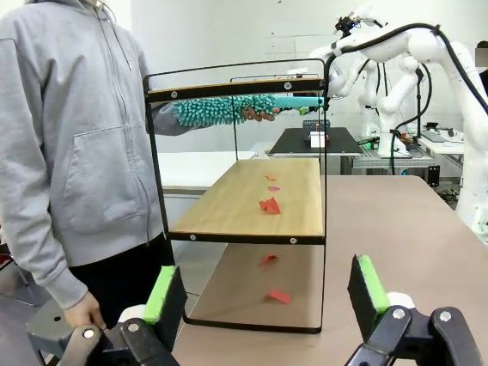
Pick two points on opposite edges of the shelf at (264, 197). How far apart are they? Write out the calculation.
True size ≈ 19.6 cm
Endpoints: (200, 197), (322, 197)
Apparent size = 322 - 200 = 122 px
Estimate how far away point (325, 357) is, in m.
0.35
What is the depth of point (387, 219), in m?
0.73
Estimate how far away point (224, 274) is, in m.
0.57
